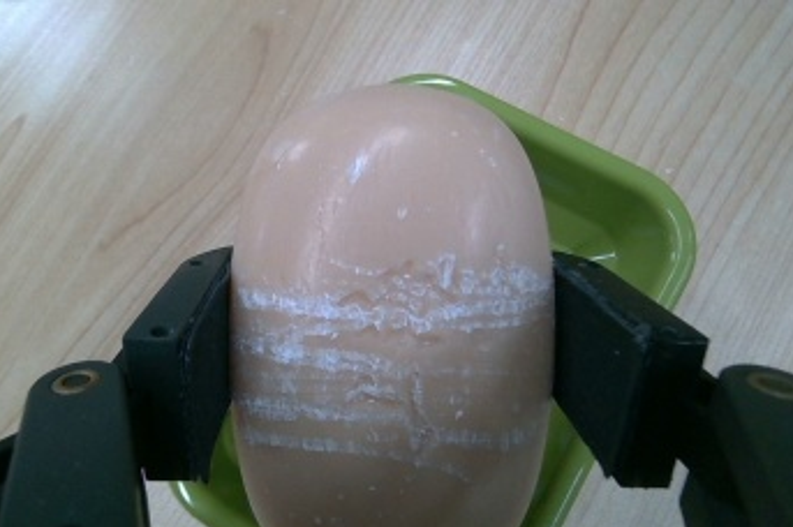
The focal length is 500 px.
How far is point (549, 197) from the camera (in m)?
0.147
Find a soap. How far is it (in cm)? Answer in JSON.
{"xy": [387, 313], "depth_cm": 7.2}
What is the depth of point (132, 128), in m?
0.181
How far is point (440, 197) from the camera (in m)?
0.074
